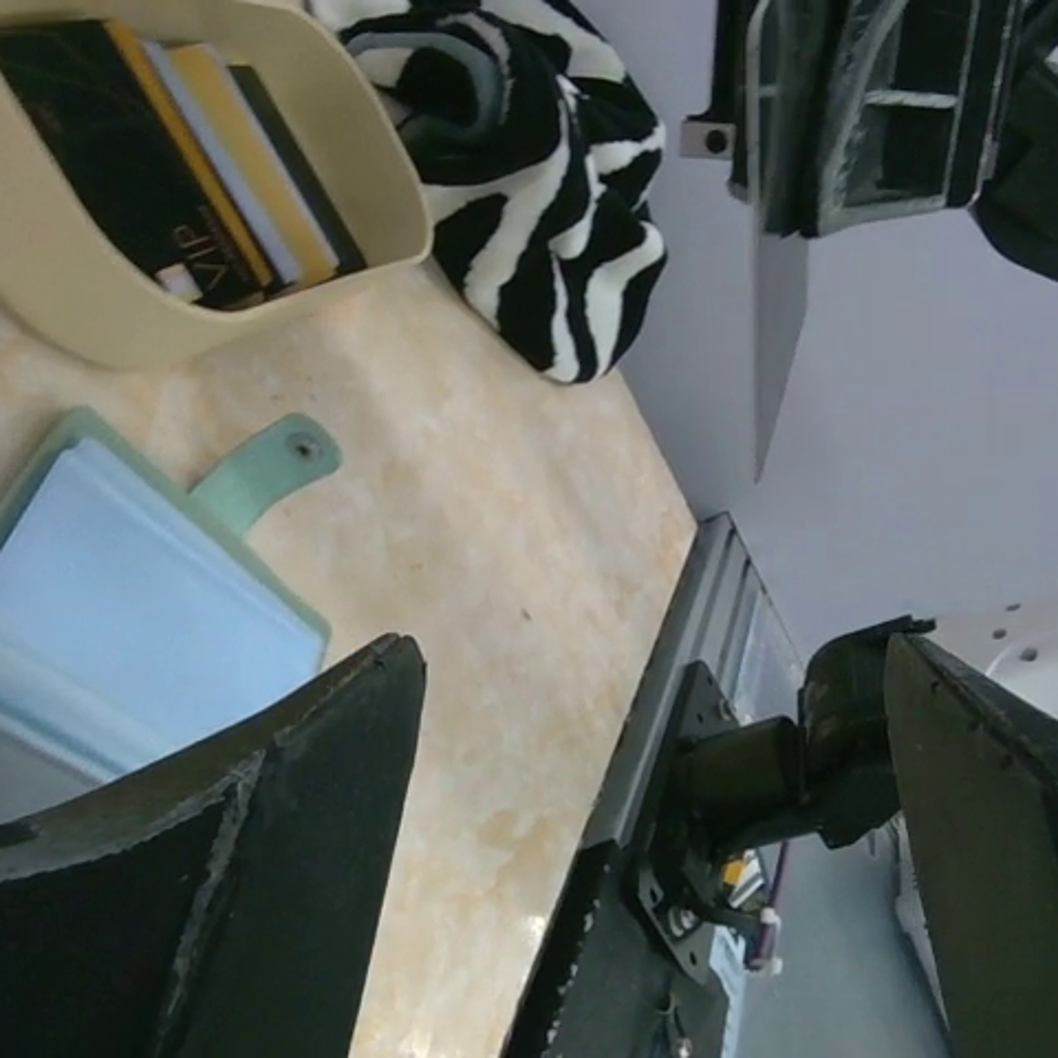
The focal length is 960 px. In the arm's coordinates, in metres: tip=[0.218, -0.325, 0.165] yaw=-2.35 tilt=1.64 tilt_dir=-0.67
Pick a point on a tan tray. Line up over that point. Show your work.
Tan tray: at (84, 298)
Going straight down, the gripper lands at: (43, 897)
Gap right in the image ≈ -0.074 m, after correcting for the viewing angle (in raw pixels, the point is right of the landing spot)
Gap up in the image ≈ 0.119 m
Image right, in the arm's axes = (cos(yaw), sin(yaw)) = (cos(-2.35), sin(-2.35)) = (-0.703, -0.711)
Image up, in the arm's axes = (-sin(yaw), cos(yaw)) = (0.711, -0.703)
Move = gap right × image right + gap up × image up = -0.074 × (-0.703, -0.711) + 0.119 × (0.711, -0.703) = (0.137, -0.031) m
Target = tip + move = (0.218, -0.325) + (0.137, -0.031) = (0.355, -0.356) m
Length of the move = √(0.137² + (-0.031)²) = 0.140 m
Lined up already (within 0.02 m)? 0.140 ≥ 0.02, so no
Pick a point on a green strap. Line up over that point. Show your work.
Green strap: at (285, 457)
Going straight down, the gripper lands at: (43, 897)
Gap right in the image ≈ -0.008 m, after correcting for the viewing angle (in raw pixels, the point is right of the landing spot)
Gap up in the image ≈ 0.123 m
Image right, in the arm's axes = (cos(yaw), sin(yaw)) = (cos(-2.35), sin(-2.35)) = (-0.703, -0.711)
Image up, in the arm's axes = (-sin(yaw), cos(yaw)) = (0.711, -0.703)
Move = gap right × image right + gap up × image up = -0.008 × (-0.703, -0.711) + 0.123 × (0.711, -0.703) = (0.093, -0.081) m
Target = tip + move = (0.218, -0.325) + (0.093, -0.081) = (0.311, -0.406) m
Length of the move = √(0.093² + (-0.081)²) = 0.123 m
Lined up already (within 0.02 m)? 0.123 ≥ 0.02, so no
